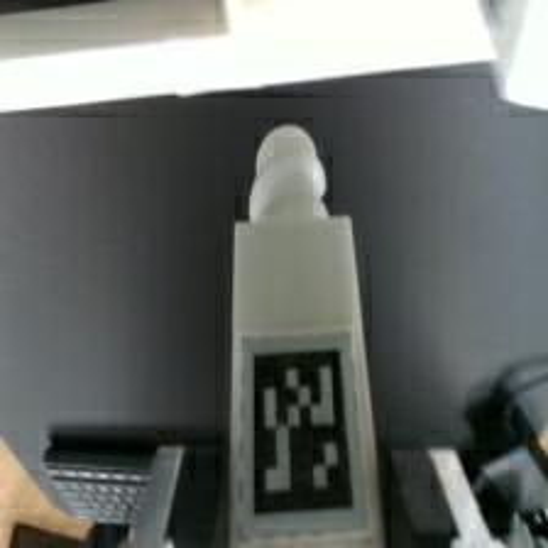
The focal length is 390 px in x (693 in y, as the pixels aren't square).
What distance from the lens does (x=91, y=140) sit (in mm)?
289

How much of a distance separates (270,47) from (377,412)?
0.32 m

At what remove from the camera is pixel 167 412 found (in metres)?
0.47

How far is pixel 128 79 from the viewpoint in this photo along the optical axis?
229mm

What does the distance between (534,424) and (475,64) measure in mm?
333

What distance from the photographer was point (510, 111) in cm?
27.3

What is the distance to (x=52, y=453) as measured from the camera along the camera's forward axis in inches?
20.10

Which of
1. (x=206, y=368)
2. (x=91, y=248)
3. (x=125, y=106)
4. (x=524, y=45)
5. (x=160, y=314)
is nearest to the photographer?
(x=524, y=45)

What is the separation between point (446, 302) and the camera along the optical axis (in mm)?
367

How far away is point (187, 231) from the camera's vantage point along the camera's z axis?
1.084ft

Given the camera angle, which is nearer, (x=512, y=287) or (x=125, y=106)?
(x=125, y=106)

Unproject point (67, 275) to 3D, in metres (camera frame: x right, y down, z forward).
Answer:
(-0.195, 0.003, 0.359)

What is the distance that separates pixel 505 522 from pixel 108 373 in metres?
0.52

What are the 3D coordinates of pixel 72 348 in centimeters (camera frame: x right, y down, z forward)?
(-21.8, 4.7, 41.2)

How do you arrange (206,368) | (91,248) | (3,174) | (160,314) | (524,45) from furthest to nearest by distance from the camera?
(206,368)
(160,314)
(91,248)
(3,174)
(524,45)

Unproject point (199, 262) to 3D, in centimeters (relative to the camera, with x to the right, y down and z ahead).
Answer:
(-7.1, -0.3, 34.8)

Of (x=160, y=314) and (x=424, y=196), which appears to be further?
(x=160, y=314)

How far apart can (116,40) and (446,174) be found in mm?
238

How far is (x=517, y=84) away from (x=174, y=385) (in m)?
0.38

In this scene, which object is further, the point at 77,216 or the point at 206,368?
the point at 206,368

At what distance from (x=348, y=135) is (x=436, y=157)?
69mm

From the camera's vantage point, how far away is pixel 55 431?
500 millimetres

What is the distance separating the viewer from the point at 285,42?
21.7 centimetres
